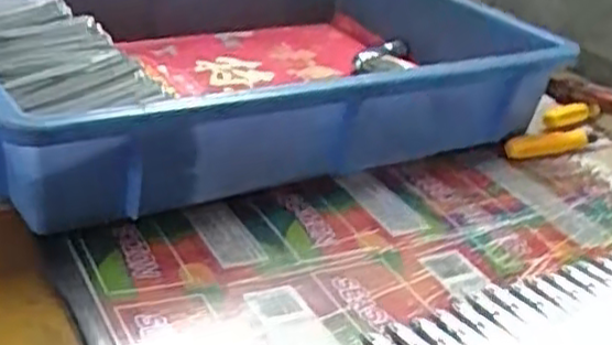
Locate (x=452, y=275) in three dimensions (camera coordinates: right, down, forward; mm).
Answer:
(83, 58, 452)

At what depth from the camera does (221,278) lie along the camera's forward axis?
0.414 m

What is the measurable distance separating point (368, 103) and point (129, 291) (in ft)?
0.623

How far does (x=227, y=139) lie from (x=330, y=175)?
9.7 centimetres

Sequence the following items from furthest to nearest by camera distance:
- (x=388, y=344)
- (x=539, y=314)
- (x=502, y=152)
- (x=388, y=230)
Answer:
(x=502, y=152) > (x=388, y=230) > (x=539, y=314) > (x=388, y=344)

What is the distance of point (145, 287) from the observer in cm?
39.8

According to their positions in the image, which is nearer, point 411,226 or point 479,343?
point 479,343

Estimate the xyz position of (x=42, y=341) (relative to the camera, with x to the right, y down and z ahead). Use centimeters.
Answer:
(-12.2, 7.8, 35.2)

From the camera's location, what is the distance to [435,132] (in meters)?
0.548

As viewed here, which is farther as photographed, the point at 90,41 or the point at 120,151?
the point at 90,41

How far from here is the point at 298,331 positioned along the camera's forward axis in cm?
39.0

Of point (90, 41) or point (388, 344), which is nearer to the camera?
point (388, 344)

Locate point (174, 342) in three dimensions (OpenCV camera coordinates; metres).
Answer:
(-0.062, 0.080, 0.362)

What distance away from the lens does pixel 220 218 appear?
0.464 meters

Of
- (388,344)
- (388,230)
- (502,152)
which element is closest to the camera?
(388,344)

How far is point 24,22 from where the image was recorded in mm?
504

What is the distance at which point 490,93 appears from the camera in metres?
0.556

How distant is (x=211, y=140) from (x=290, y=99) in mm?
50

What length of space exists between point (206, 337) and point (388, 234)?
15.2cm

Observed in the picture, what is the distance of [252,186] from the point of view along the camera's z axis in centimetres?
48.7

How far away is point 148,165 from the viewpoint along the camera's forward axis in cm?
42.7

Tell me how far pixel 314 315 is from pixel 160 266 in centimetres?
8.7

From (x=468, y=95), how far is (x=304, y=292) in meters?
0.203
